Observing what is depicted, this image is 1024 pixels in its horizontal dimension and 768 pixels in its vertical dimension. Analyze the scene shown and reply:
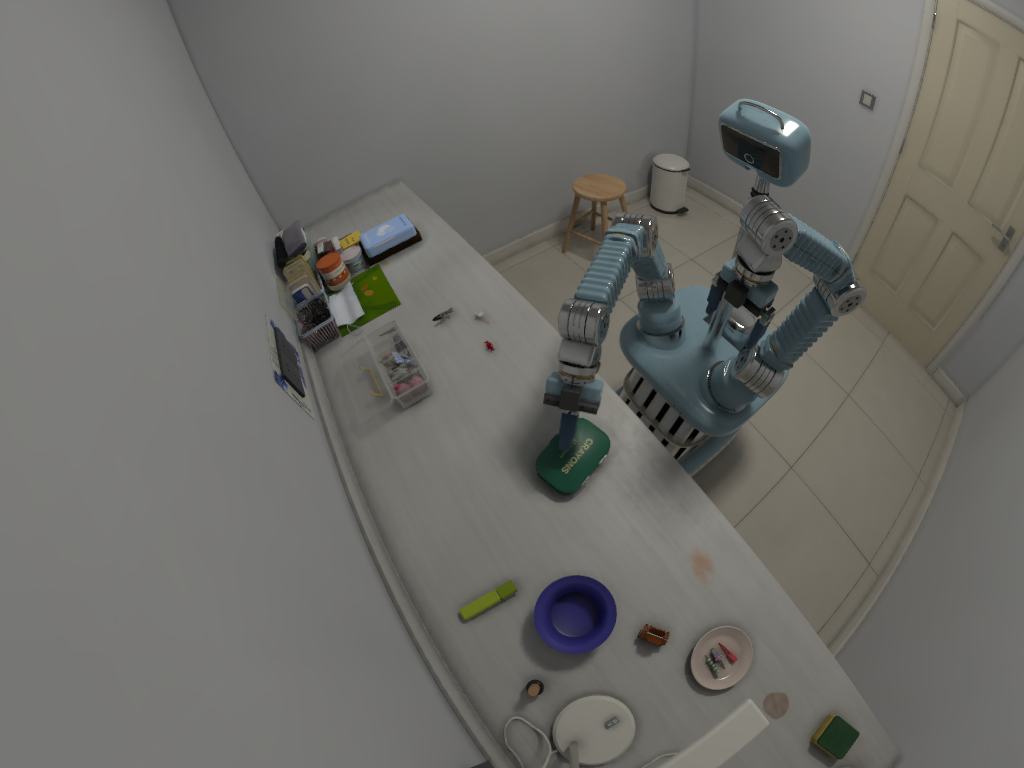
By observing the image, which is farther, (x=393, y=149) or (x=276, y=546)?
(x=393, y=149)

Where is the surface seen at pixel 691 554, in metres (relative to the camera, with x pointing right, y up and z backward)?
(0.331, -0.315, -0.627)

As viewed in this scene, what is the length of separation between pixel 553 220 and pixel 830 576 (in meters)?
2.393

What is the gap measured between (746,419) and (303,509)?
112.4 centimetres

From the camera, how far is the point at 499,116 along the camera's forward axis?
1616mm

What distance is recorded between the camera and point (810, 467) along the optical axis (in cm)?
134.4

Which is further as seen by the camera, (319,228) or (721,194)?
(721,194)

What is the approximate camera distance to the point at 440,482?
0.782 metres

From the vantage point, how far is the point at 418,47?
1.181 metres

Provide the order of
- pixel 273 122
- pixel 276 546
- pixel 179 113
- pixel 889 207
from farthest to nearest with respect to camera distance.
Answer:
pixel 889 207 → pixel 273 122 → pixel 179 113 → pixel 276 546

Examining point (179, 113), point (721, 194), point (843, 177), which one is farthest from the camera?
point (721, 194)

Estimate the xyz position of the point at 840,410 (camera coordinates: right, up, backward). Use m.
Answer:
(1.606, -0.130, -1.450)

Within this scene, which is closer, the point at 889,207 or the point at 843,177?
the point at 889,207

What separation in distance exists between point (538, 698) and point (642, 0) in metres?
2.876

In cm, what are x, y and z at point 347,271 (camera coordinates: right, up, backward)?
(-54.3, 37.1, -118.4)

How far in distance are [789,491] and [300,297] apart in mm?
1945

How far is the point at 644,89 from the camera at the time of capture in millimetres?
1842

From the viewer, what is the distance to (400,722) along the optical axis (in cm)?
34.0

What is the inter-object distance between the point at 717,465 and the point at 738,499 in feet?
0.557

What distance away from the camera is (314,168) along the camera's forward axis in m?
1.352

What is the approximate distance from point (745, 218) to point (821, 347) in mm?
1778

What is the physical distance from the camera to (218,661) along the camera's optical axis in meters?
0.183

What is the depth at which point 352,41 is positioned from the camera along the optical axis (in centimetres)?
103.1
